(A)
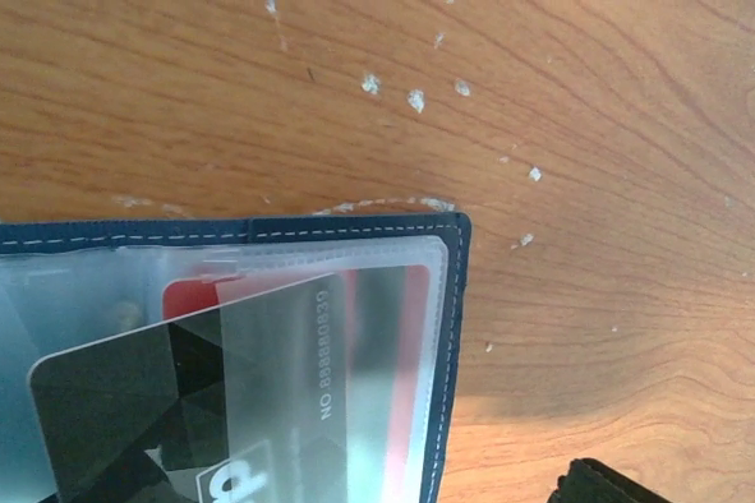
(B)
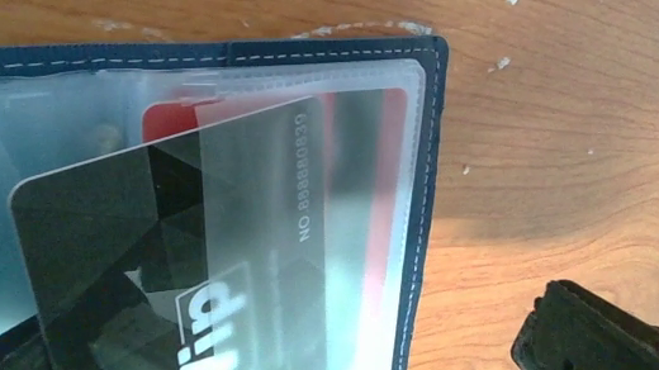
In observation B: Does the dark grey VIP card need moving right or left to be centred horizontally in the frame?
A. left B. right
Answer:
B.
